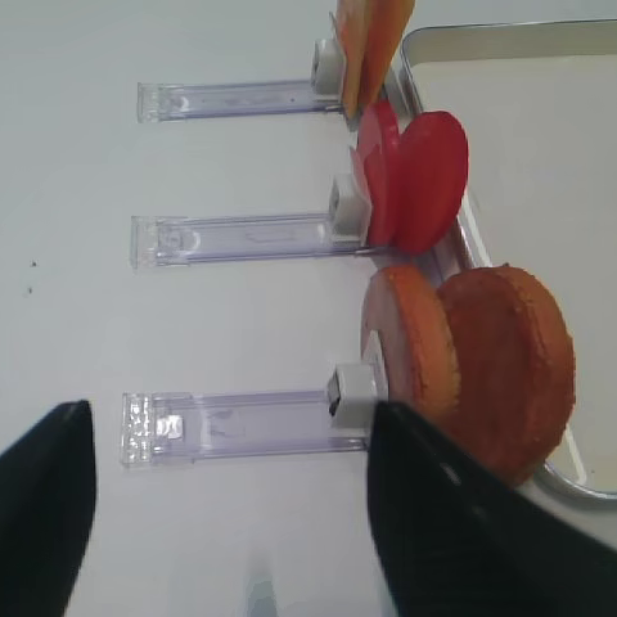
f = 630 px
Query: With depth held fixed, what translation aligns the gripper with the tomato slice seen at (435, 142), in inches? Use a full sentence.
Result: To center the tomato slice seen at (435, 142) on the tool axis, the gripper moves 4.6 in to the right and 0.5 in up.
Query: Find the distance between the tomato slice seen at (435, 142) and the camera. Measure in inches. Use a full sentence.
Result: Seen from the camera, the tomato slice seen at (435, 142) lies at a depth of 13.9 in.
